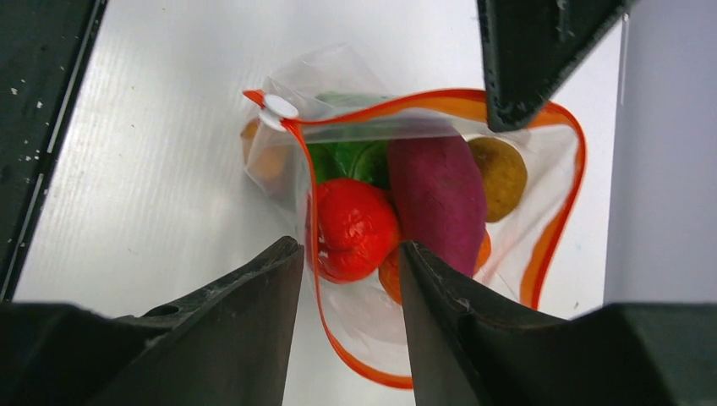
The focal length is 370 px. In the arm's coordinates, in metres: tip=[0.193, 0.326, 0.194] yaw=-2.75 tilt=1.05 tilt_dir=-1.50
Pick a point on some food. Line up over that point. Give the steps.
Food: pixel (359, 234)
Spot straight below the gripper: (310, 243)
Gap right in the image: about 0.023 m
Gap up in the image: about 0.005 m
Image right, in the arm's axes = (cos(yaw), sin(yaw)) = (cos(-2.75), sin(-2.75)) = (-0.924, -0.382)
Image up, in the arm's axes = (-sin(yaw), cos(yaw)) = (0.382, -0.924)
Move = gap right * image right + gap up * image up = 0.023 * (-0.924, -0.382) + 0.005 * (0.382, -0.924) = (-0.019, -0.013) m
Goal = tip + move = (0.193, 0.326) + (-0.019, -0.013) = (0.174, 0.313) m
Distance to move = sqrt((-0.019)^2 + (-0.013)^2) = 0.023 m
Lined up to begin with (within 0.02 m)? 0.023 >= 0.02, so no
